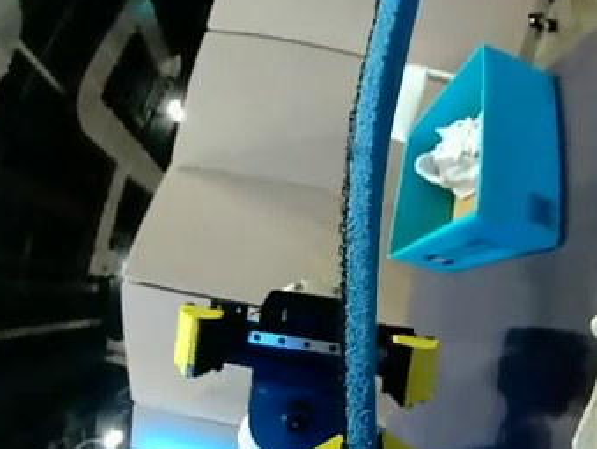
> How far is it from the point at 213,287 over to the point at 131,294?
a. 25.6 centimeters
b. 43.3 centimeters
b.
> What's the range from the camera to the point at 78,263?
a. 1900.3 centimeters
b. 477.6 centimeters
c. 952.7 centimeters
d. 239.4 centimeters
b.
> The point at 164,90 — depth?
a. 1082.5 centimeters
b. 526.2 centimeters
b.
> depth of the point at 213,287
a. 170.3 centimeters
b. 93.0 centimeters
a.
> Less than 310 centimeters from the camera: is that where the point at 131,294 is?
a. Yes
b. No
a.
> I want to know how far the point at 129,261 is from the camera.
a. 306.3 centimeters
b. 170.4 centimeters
b.
